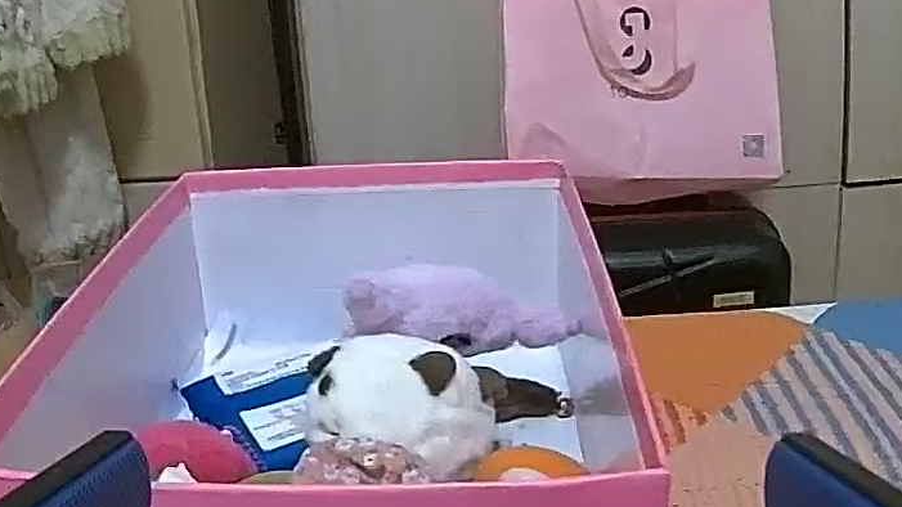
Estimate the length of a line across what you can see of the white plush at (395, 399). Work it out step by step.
True size ≈ 7.7 cm
Edge pixels: (313, 376), (495, 428)
Apparent size = √((495 - 313)² + (428 - 376)²) = 189 px
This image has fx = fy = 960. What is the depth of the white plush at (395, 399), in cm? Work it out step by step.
Depth = focal length × true size / apparent size = 960 × 7.7 / 189 = 39.1 cm
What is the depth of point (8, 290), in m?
1.224
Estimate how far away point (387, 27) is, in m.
1.178
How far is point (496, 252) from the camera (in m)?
0.516
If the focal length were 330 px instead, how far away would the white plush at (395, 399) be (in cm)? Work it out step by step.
Depth = focal length × true size / apparent size = 330 × 7.7 / 189 = 13.4 cm
